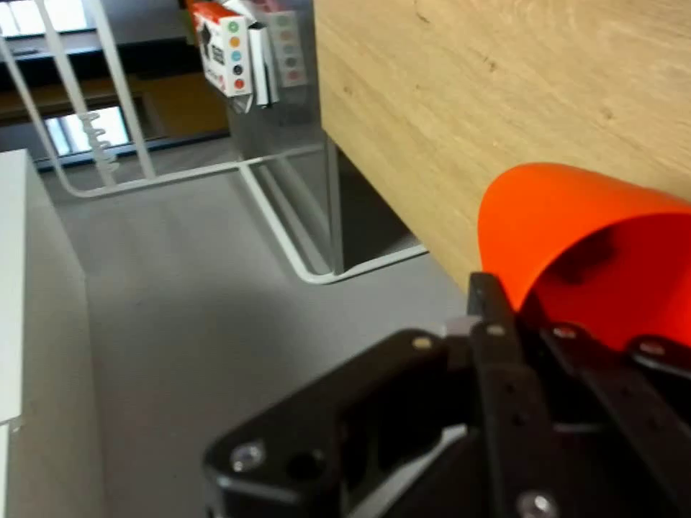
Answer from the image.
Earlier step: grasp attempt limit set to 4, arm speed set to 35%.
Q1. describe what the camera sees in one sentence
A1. A black gripper is at an orange-red cup lying on its side against a light wood surface, with a grey floor, white metal bars and a small box in the background.

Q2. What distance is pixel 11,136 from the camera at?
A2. roughly 2.176 m

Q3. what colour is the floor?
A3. The floor is grey.

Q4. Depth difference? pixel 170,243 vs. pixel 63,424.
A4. roughly 0.710 m

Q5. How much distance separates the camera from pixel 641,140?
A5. roughly 0.310 m

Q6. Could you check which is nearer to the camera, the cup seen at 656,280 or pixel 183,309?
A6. the cup seen at 656,280

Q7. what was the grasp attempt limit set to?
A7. The grasp attempt limit was set to 4.

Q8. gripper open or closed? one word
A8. Closed

